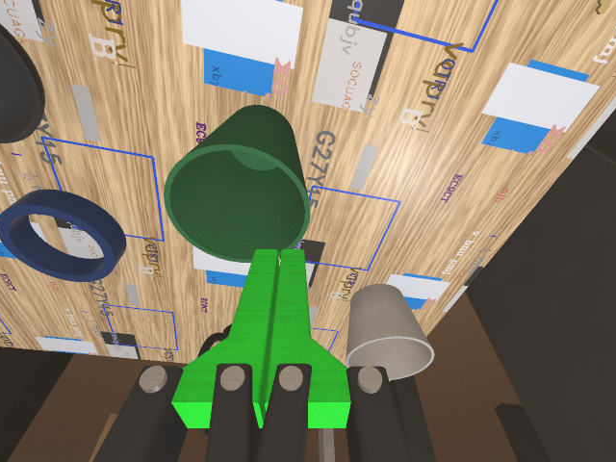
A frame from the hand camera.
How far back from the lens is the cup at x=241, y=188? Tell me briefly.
Somewhere near 23.1 centimetres.
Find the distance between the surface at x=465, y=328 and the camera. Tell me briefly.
Close to 164.6 centimetres.
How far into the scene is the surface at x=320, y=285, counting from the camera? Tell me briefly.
About 35.0 centimetres from the camera.
